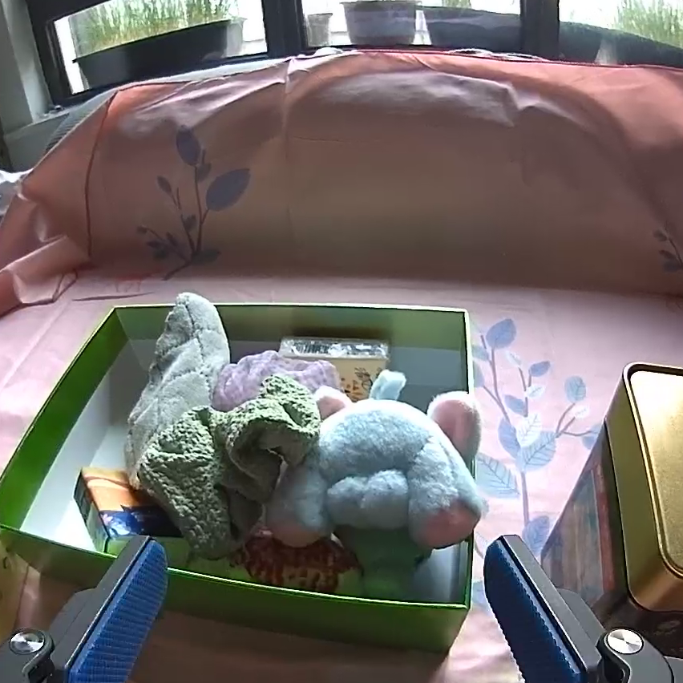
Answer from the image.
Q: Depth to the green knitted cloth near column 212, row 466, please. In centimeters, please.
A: Around 22.7 cm.
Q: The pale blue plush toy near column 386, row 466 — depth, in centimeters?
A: The pale blue plush toy near column 386, row 466 sits about 21.0 cm away.
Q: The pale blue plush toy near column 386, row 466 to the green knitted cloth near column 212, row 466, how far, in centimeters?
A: About 8.1 cm apart.
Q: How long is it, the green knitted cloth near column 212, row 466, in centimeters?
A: About 9.2 cm, I think.
